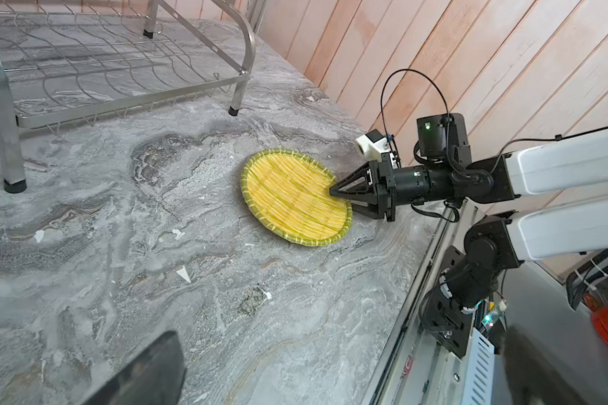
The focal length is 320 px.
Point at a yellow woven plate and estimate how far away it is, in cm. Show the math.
Pixel: (285, 180)
Edge pixels: (246, 164), (347, 231)
Apparent span = sqrt((347 - 246)**2 + (231 - 164)**2) = 121 px
Actual span ~ 17.7 cm
Distance = focal length * actual span / apparent span = 320 * 17.7 / 121 = 46.8 cm
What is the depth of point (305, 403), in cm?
31.1
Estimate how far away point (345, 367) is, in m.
0.35
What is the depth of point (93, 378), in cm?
25.2
